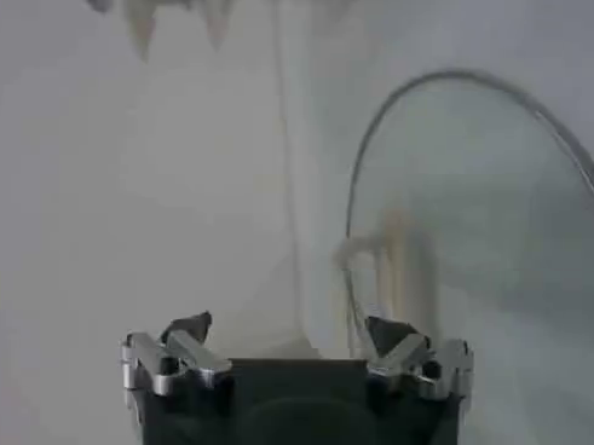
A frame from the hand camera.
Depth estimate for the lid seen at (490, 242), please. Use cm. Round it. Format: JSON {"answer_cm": 25}
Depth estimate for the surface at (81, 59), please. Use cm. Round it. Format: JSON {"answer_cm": 57}
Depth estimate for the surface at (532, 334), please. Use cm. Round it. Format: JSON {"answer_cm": 22}
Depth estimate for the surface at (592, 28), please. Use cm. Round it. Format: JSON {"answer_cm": 18}
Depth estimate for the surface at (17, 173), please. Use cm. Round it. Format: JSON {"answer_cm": 57}
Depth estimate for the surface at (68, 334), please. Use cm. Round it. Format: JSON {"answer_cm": 61}
